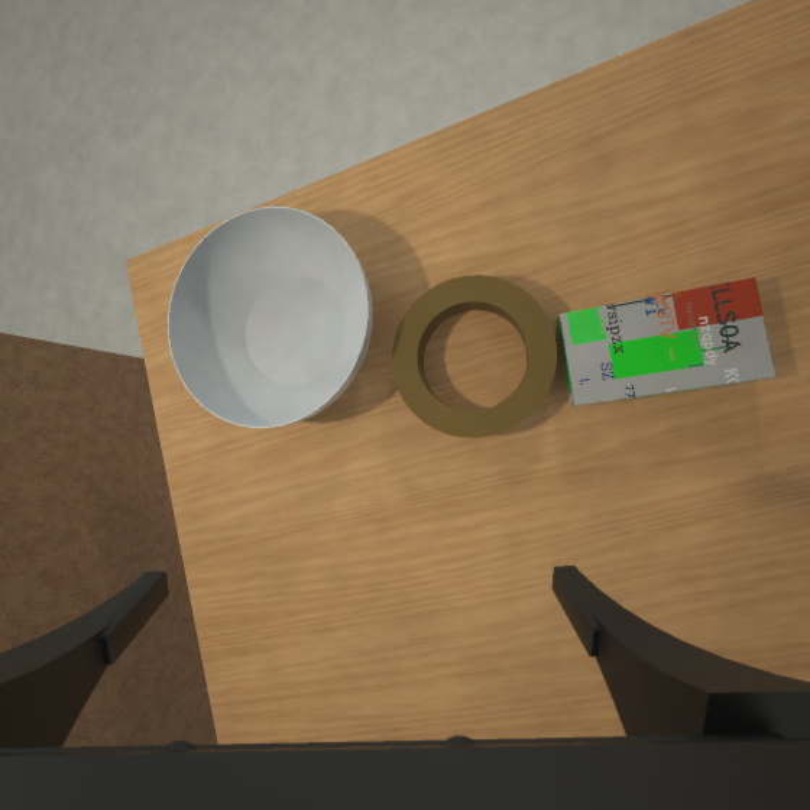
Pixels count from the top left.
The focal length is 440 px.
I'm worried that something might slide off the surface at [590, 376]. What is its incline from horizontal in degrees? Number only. 0
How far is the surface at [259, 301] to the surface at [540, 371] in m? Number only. 0.234
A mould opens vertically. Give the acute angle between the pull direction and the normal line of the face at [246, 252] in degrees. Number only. 51
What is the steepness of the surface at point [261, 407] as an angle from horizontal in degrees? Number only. 47
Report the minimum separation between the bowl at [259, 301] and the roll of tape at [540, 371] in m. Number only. 0.017
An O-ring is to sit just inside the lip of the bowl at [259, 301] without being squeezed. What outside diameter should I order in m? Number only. 0.157
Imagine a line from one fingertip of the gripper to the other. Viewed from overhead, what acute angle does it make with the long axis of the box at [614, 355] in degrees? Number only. 7
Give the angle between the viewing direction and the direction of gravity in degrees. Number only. 14
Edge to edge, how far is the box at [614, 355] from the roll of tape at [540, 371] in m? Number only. 0.005
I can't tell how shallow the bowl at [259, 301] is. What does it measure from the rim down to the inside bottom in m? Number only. 0.048
